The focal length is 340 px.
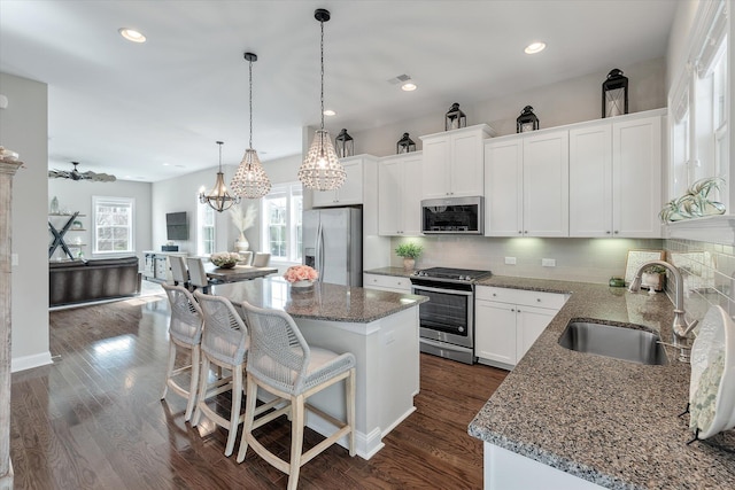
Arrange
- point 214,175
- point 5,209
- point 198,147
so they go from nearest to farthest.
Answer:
1. point 5,209
2. point 198,147
3. point 214,175

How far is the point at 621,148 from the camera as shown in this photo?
118 inches

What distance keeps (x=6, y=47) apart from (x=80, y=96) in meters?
1.12

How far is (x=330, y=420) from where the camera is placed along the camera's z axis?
2.21 metres

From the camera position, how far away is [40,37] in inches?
108

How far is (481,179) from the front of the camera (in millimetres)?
3721

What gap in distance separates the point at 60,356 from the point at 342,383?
370 cm

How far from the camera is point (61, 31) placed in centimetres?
266

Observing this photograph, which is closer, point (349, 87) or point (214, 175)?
point (349, 87)

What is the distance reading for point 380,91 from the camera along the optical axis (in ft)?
12.4

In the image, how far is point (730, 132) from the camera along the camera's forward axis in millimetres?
1109

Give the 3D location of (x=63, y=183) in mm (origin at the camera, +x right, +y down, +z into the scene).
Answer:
(-7945, -1622, 8883)

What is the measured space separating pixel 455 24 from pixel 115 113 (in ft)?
14.7

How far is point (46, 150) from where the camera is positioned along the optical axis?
3660 millimetres

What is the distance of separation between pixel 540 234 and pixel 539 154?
80 cm

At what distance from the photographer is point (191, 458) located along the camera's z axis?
2117 mm

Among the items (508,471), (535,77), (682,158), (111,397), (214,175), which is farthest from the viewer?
(214,175)

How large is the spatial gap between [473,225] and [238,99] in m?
3.11

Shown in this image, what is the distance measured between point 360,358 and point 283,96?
10.4ft

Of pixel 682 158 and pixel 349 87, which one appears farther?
pixel 349 87

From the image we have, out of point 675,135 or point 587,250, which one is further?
point 587,250

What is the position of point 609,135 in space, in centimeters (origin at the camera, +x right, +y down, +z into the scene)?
(217, -98, 305)

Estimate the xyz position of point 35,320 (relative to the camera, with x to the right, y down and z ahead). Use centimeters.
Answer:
(-355, 81, 362)
